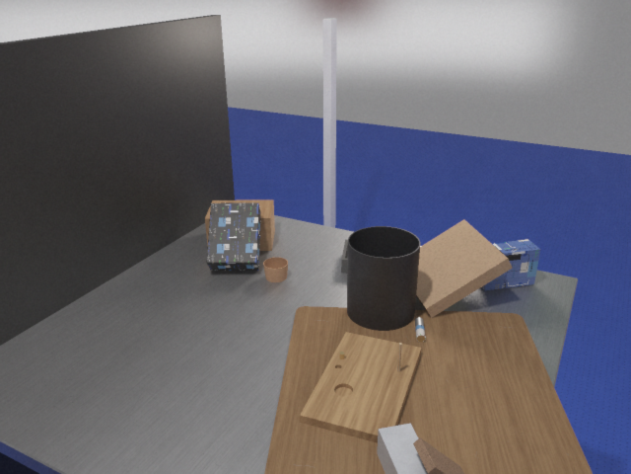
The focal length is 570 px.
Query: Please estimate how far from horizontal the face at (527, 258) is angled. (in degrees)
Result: 90
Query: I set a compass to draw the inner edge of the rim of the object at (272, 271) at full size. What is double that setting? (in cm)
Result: 5
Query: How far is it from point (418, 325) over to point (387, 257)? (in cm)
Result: 14
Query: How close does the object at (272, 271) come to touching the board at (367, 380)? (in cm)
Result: 22
